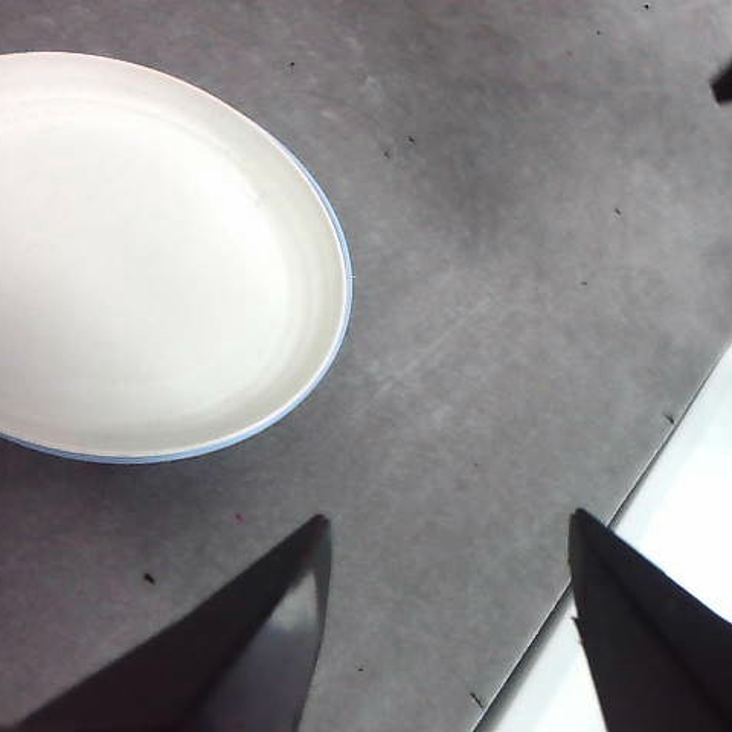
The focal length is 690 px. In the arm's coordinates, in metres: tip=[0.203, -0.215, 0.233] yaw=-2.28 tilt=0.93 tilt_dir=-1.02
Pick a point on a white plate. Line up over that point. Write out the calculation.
White plate: at (128, 252)
Where the gripper would land: (265, 664)
Offset right in the picture ≈ -0.089 m
Offset up in the picture ≈ 0.174 m
Picture right, in the arm's axes = (cos(yaw), sin(yaw)) = (cos(-2.28), sin(-2.28)) = (-0.651, -0.759)
Picture up, in the arm's axes = (-sin(yaw), cos(yaw)) = (0.759, -0.651)
Move = offset right * picture right + offset up * picture up = -0.089 * (-0.651, -0.759) + 0.174 * (0.759, -0.651) = (0.190, -0.046) m
New position = tip + move = (0.203, -0.215) + (0.190, -0.046) = (0.393, -0.261) m
Distance to move = sqrt(0.190^2 + (-0.046)^2) = 0.195 m
Already lined up (within 0.02 m)? 0.195 >= 0.02, so no
